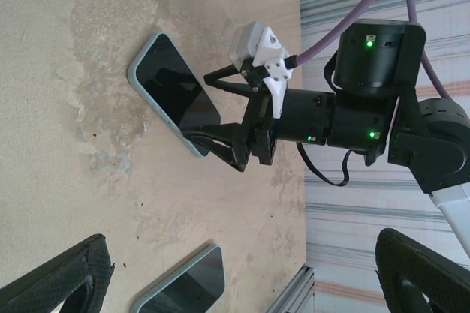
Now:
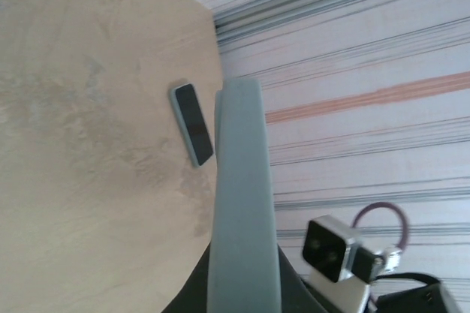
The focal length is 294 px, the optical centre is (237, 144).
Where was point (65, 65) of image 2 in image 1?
[212, 14]
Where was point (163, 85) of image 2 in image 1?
hidden
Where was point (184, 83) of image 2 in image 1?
hidden
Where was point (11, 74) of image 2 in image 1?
[185, 12]
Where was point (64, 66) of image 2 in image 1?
[212, 14]
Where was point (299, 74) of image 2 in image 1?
hidden
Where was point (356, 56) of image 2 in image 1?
[434, 49]
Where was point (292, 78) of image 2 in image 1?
hidden
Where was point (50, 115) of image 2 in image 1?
[201, 50]
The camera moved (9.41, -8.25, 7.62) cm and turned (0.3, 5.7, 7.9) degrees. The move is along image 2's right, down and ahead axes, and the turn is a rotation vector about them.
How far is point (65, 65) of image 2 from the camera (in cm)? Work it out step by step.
Same point in image 1: (212, 14)
Lens distortion: small
Without the rotation = (212, 14) rotated by (-0.3, -5.7, -7.9) degrees = (164, 20)
Parallax in x = 164 - 65 = 99 px
Pixels from centre = 164 - 237 = -73 px
Depth = (focal length * move right - pixels from centre * move ahead) / parallax = (294 * 9.41 - (-73) * 7.62) / 99 = (2766.54 - (-556.26)) / 99 = 3322.8 / 99 = 33.6 cm
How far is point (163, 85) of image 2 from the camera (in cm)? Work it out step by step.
Same point in image 1: hidden, so can't triangulate
Depth: about 48.7 cm
